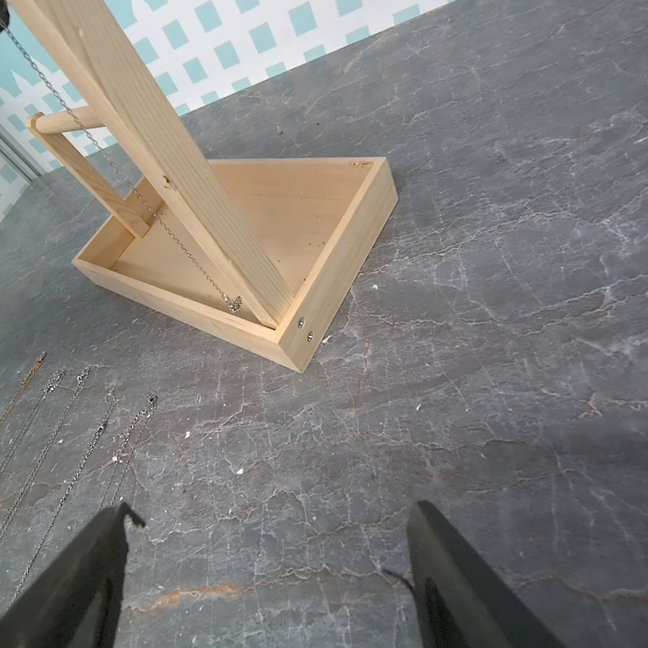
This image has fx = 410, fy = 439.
Q1. I want to know how far the jewelry display stand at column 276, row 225 is from the camera. (Unit: centimetres) Leave out the unit.
A1. 36

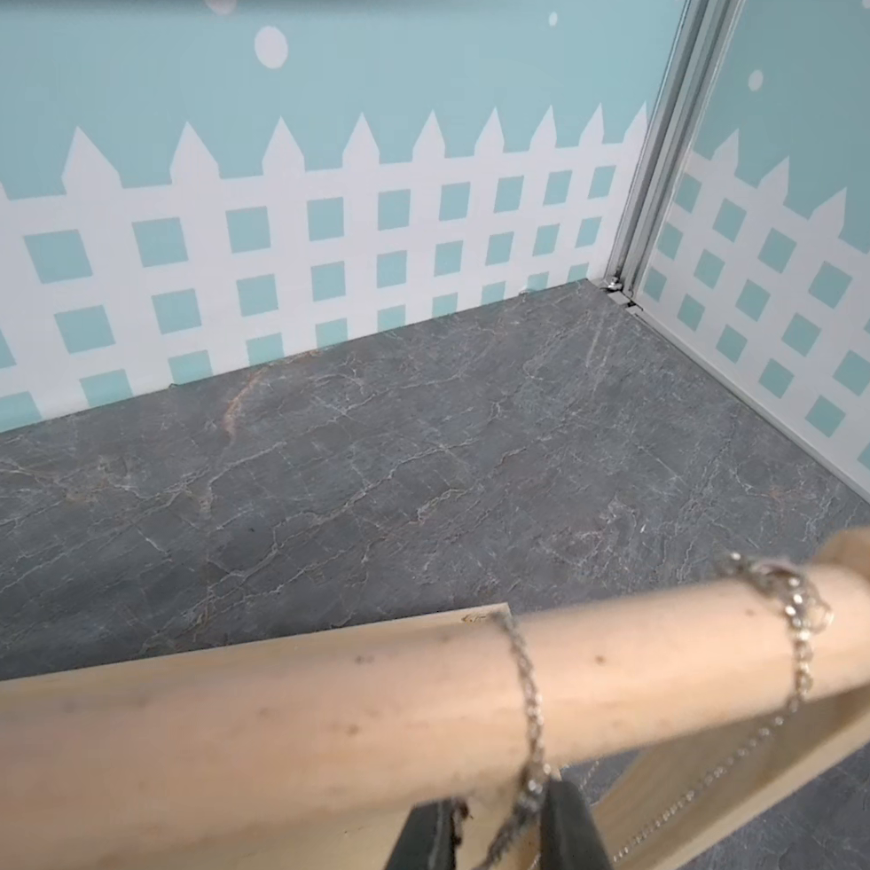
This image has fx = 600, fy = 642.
Q2. I want to know how far the jewelry display stand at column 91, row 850 is from the camera. (Unit: centimetres) Leave out the unit.
A2. 5

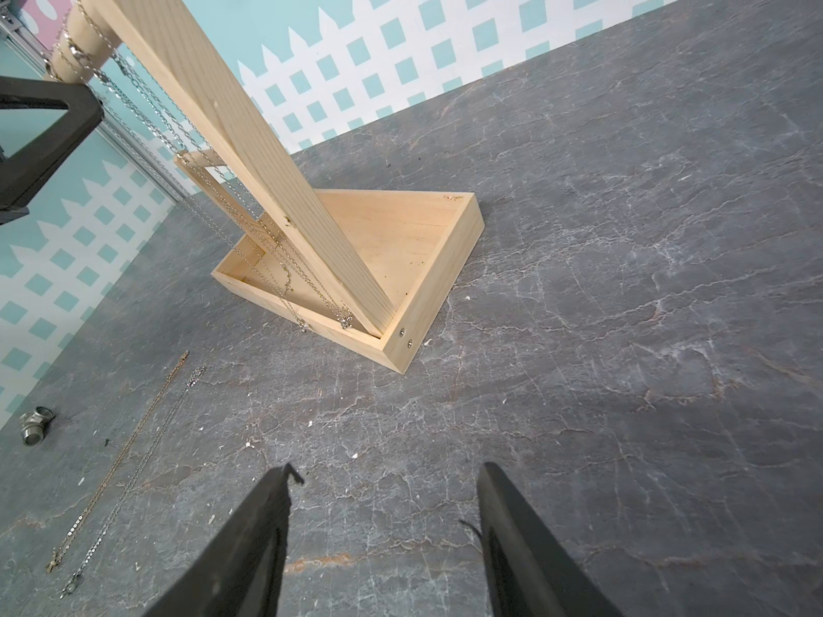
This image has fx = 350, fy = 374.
Q3. I want to know how far the jewelry display stand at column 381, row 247 is from the camera. (Unit: centimetres) Leave out the unit.
A3. 37

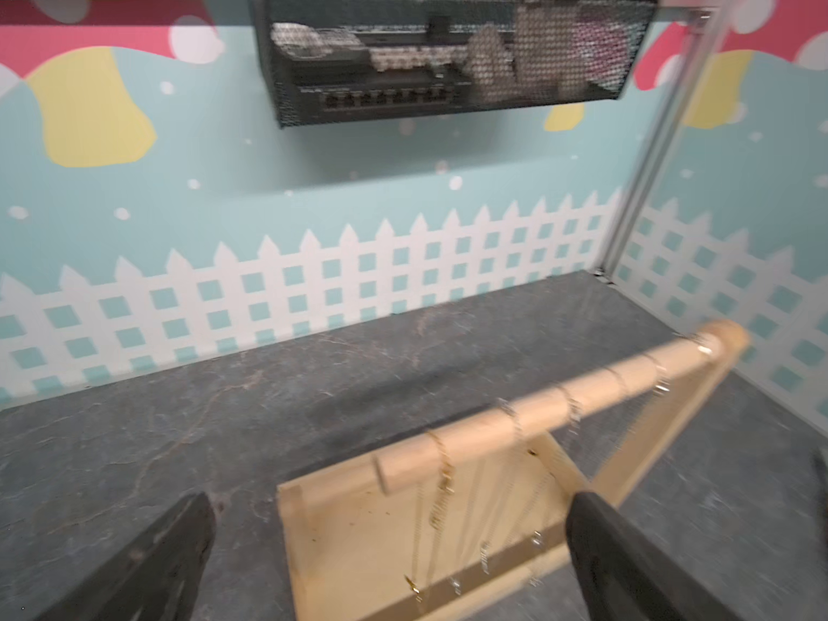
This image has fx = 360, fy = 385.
Q4. I want to know how far the jewelry display stand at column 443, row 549 is from the camera. (Unit: centimetres) Leave out the unit.
A4. 36

